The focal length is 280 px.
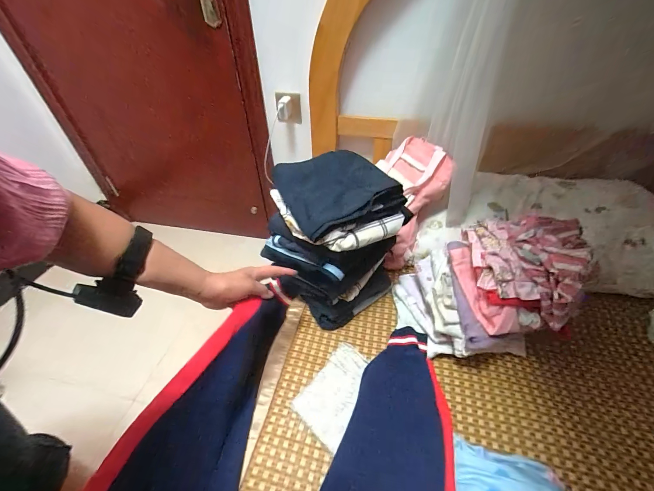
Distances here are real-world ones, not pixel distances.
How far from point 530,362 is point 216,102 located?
47.25 inches

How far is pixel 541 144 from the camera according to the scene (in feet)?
2.749

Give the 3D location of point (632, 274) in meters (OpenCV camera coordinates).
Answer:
(0.690, 0.065, 0.637)

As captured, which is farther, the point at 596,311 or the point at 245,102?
the point at 245,102

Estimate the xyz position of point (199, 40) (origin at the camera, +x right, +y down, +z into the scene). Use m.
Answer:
(-0.401, -0.644, 0.885)

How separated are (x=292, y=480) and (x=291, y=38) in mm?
990

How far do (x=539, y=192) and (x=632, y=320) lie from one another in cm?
34.9

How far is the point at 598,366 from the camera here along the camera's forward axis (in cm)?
56.7

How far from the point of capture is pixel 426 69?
1.113 metres

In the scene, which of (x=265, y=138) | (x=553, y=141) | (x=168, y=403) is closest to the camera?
(x=168, y=403)

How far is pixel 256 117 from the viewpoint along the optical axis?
3.394 feet

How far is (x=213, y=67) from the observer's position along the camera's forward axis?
3.079ft

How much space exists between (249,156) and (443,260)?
2.933 feet

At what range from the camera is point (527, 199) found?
0.749 metres

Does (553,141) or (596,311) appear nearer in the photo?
(596,311)

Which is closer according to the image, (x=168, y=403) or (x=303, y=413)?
(x=168, y=403)

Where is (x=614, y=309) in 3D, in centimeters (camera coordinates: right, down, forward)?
(64.8, 14.3, 63.5)

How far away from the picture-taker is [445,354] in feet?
1.880

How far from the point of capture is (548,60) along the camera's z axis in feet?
2.225

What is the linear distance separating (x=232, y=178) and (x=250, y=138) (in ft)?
0.703

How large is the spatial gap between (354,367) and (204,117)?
104.3cm

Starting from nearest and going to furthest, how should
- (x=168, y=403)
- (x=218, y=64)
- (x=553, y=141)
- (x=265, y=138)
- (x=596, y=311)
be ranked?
(x=168, y=403), (x=596, y=311), (x=553, y=141), (x=218, y=64), (x=265, y=138)

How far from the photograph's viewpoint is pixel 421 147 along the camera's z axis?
0.729m
